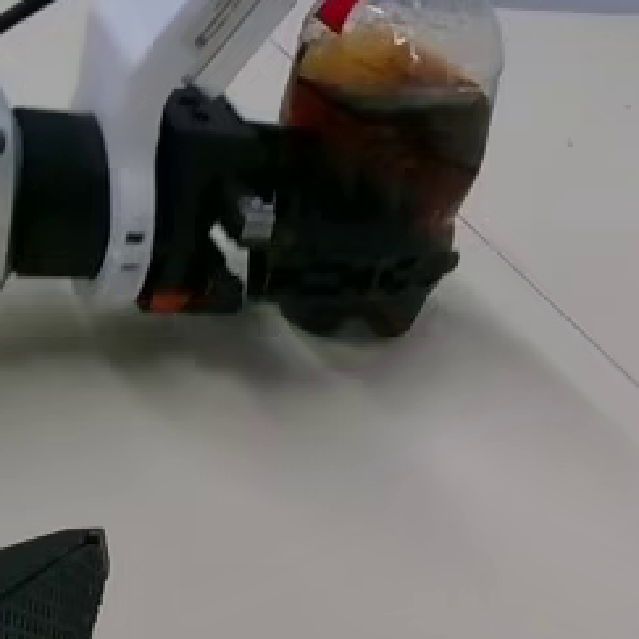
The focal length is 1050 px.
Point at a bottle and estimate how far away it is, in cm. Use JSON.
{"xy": [401, 48], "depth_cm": 31.1}
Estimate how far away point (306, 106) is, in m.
0.315
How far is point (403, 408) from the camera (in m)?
0.345
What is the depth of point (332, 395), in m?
0.342
